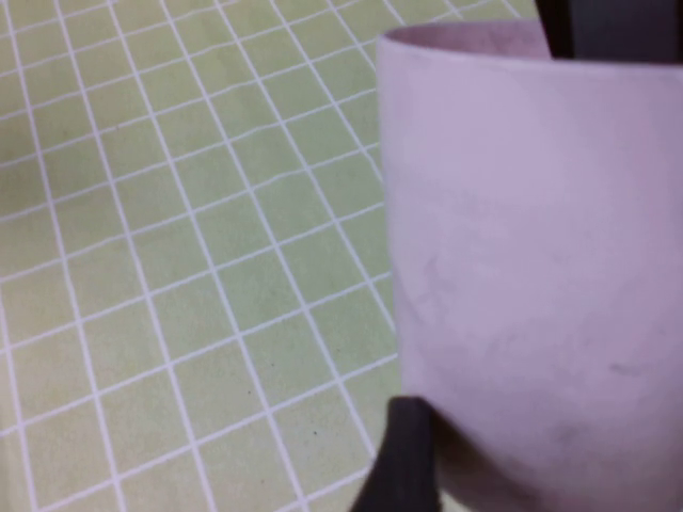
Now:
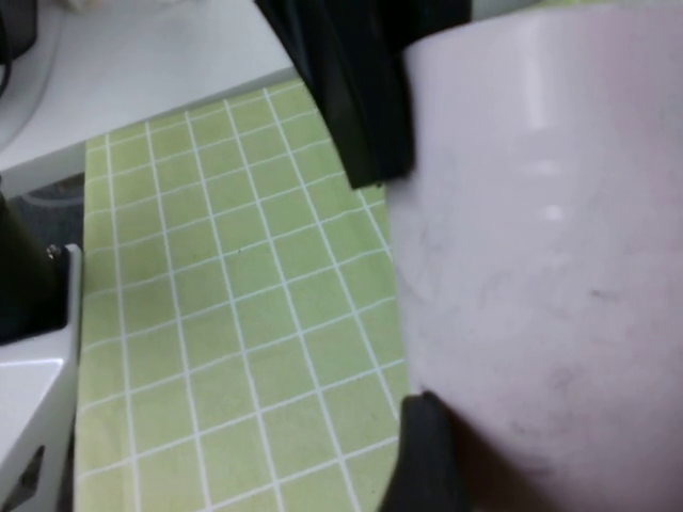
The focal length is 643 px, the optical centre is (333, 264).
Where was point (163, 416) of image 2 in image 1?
[39, 304]
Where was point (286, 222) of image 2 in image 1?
[170, 96]
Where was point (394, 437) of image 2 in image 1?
[293, 311]
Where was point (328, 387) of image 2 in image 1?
[223, 266]
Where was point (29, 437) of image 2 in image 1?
out of view
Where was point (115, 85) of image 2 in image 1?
out of view
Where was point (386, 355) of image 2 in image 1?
[284, 231]
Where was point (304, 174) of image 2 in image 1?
[188, 44]
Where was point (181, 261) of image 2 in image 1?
[51, 141]
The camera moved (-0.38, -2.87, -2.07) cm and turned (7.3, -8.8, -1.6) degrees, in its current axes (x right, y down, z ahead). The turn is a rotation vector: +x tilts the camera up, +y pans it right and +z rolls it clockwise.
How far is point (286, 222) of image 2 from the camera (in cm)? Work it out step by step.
Same point in image 1: (170, 96)
Lens distortion: small
Without the rotation = (170, 96) rotated by (-7.3, 8.8, 1.6) degrees = (278, 182)
Parallax in y = 182 - 222 = -40 px
Pixels from centre = 182 - 264 = -82 px
Depth = (focal length · move down - pixels from centre · move ahead) / parallax = (643 · (-2.87) - (-82) · (-2.07)) / (-40) = (-1845.41 - 169.74) / (-40) = -2015.15 / (-40) = 50.4 cm
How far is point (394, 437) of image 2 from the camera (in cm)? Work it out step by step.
Same point in image 1: (293, 311)
Lens distortion: small
Without the rotation = (293, 311) rotated by (-7.3, 8.8, 1.6) degrees = (390, 395)
Parallax in y = 395 - 437 = -42 px
Pixels from centre = 395 - 264 = 131 px
Depth = (focal length · move down - pixels from centre · move ahead) / parallax = (643 · (-2.87) - 131 · (-2.07)) / (-42) = (-1845.41 - (-271.17)) / (-42) = -1574.24 / (-42) = 37.5 cm
